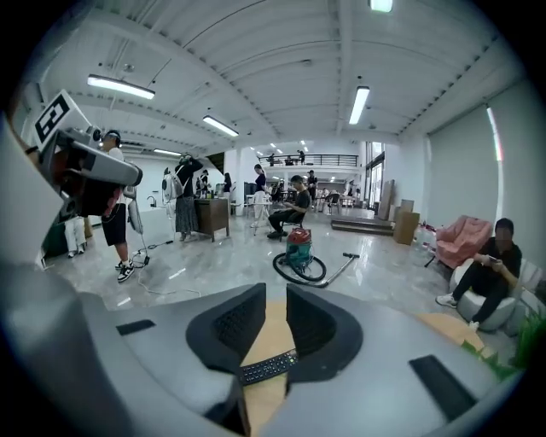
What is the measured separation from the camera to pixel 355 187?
5019 mm

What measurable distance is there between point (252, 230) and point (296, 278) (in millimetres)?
1911

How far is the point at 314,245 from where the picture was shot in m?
2.213

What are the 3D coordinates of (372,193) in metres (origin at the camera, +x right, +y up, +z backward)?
(4.071, 1.148, -4.601)

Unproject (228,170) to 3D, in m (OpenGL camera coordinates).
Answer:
(-1.929, 2.067, -4.911)

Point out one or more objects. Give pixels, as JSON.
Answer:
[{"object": "remote", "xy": [266, 367]}]

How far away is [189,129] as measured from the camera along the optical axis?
2.751 metres

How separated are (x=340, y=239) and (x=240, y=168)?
4.097 m

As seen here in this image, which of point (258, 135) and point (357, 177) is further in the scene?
point (357, 177)

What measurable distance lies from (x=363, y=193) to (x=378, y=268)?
15.143 ft

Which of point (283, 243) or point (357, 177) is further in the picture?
point (357, 177)

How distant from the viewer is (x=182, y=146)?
405.4cm

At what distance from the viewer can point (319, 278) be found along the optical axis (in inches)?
49.65

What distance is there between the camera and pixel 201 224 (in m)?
2.178

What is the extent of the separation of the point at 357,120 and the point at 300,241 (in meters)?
2.760

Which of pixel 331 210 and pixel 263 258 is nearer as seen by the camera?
pixel 263 258

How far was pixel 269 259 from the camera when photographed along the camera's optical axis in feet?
5.652

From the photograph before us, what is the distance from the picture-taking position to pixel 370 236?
2650mm
